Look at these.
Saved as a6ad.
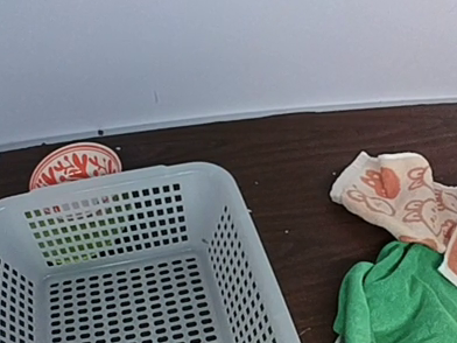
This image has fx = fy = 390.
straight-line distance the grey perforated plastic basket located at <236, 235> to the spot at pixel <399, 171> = 26.8 cm.
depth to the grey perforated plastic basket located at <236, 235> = 35.1 cm.
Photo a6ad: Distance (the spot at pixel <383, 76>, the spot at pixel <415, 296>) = 41.0 cm.
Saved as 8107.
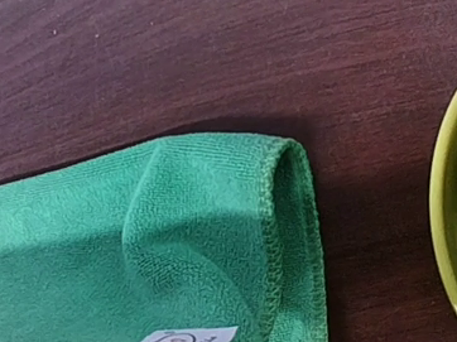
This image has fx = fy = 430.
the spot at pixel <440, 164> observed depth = 10.8 cm.
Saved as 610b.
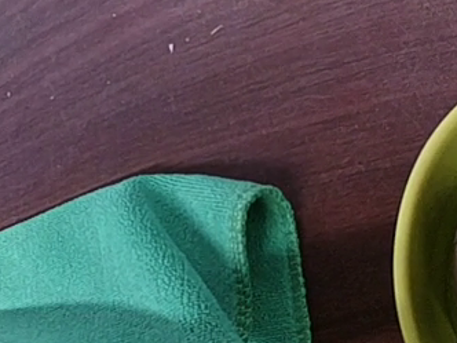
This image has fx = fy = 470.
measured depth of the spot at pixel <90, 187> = 20.9 cm.
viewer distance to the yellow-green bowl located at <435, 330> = 11.0 cm.
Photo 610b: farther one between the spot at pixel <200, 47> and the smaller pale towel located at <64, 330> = The spot at pixel <200, 47>.
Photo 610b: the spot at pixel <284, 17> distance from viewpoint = 20.7 cm.
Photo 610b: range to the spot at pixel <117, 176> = 20.6 cm.
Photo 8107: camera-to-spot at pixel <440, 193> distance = 10.6 cm.
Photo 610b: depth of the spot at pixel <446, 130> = 11.4 cm.
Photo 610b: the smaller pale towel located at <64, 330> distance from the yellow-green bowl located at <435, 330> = 14.6 cm.
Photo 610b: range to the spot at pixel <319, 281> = 16.2 cm.
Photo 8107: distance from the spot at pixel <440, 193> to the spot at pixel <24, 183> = 20.2 cm.
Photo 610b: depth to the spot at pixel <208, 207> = 17.0 cm.
